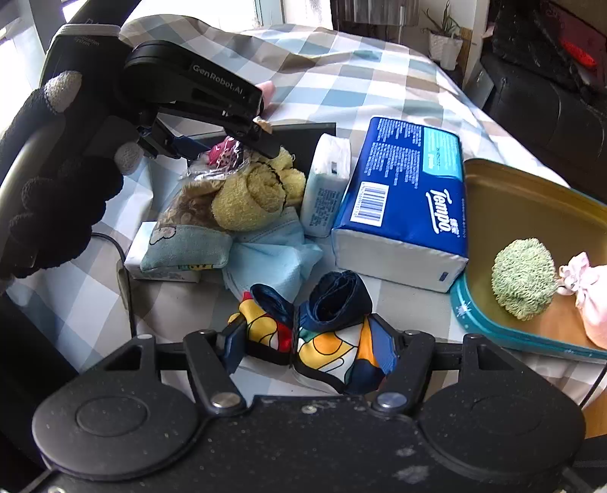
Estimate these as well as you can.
I want to know how far pixel (494, 283) is from the camera. Use inches.
From the viewpoint of this photo, pixel (494, 283) is 7.9 inches away.
Kindly provide the distance between pixel (366, 208) and pixel (445, 124). Use inches.
Measured in 3D, the distance from pixel (366, 208) to pixel (445, 124) is 10.4 inches.
If I'm looking through this camera, how far away is pixel (105, 241)? Use inches.
The picture puts pixel (105, 241) at a depth of 10.2 inches.
How far away does pixel (193, 279) sit from the point where this was shot? Use inches.
Seen from the camera, pixel (193, 279) lies at a depth of 9.0 inches.
What's the camera's distance to pixel (445, 124)? Use inches.
Pixel (445, 124) is at a depth of 13.5 inches.
Pixel (494, 283) from pixel (174, 326), distance? Use inches.
The actual distance between pixel (494, 283) and pixel (174, 326) is close to 10.6 inches.
